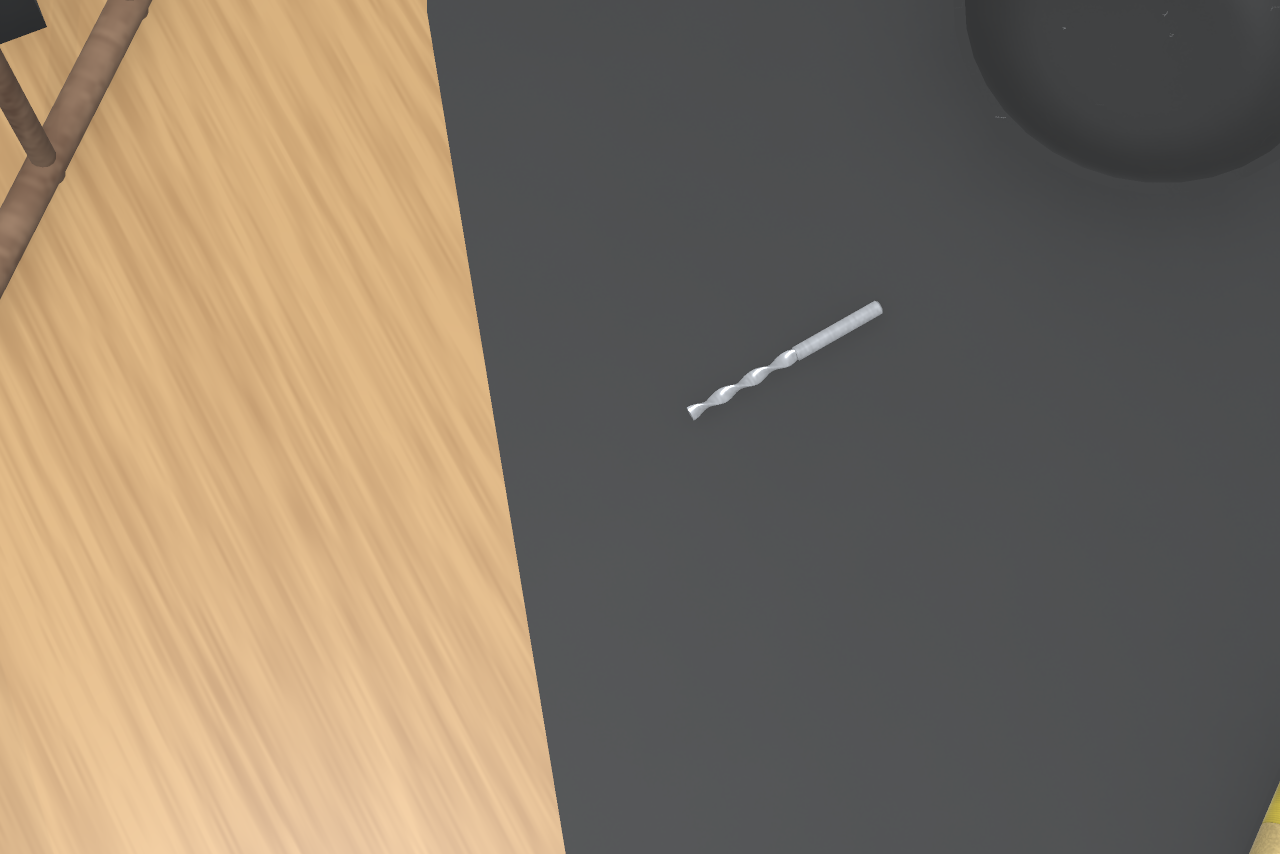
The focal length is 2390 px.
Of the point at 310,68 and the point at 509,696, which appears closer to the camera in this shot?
the point at 509,696

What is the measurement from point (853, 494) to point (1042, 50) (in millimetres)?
133

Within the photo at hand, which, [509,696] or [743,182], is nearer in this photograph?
[509,696]

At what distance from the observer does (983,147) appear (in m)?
0.628

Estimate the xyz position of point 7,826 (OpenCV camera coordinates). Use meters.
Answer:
(-0.151, 0.095, 0.571)

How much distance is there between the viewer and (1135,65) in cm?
63.2

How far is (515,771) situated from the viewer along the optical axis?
576 millimetres

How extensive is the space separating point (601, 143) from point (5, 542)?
18.3cm

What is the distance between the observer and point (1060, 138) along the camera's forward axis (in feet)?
2.032

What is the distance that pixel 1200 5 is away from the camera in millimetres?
637

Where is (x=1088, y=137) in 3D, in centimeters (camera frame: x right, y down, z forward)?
(11.7, -7.5, 62.4)

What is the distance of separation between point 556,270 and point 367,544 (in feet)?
0.284

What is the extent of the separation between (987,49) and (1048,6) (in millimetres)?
26

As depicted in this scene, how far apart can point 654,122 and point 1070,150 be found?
0.355 feet

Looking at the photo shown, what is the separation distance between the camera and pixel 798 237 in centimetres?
62.0

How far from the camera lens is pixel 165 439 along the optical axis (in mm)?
602

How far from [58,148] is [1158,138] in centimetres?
28.5

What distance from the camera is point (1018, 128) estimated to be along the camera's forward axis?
1.999 feet

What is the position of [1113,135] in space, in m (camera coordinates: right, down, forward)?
(0.124, -0.076, 0.625)

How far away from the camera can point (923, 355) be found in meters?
0.610
